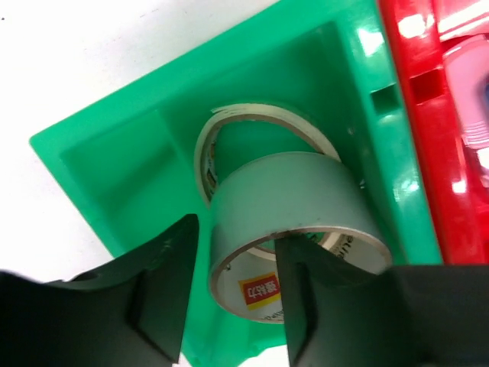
Right now, the tape roll at (283, 194) is 3.6 centimetres from the gripper tips.
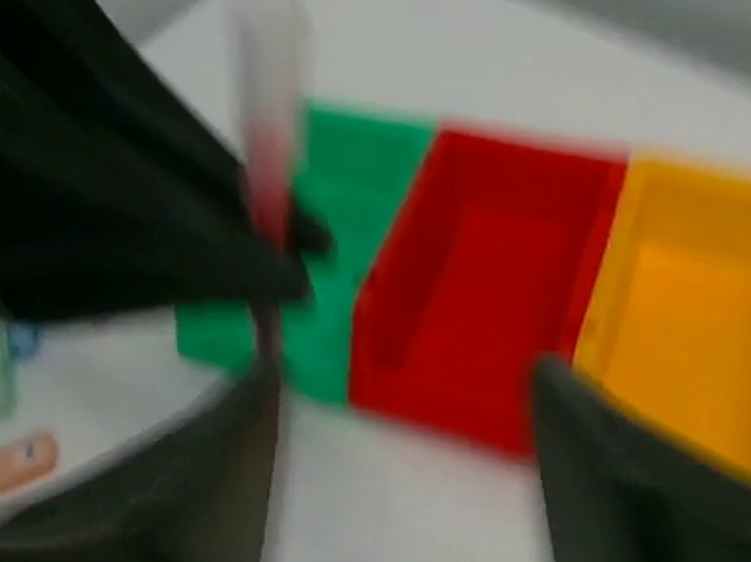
Right now, the yellow bin at (712, 332) is 35.1 centimetres from the gripper tips.
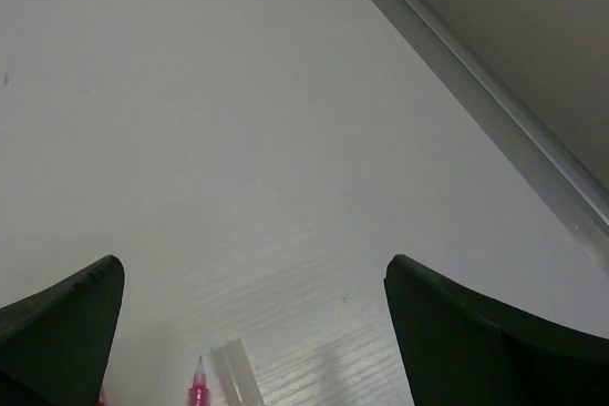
Right now, the red pen at (199, 395) is 8.1 centimetres from the gripper tips.
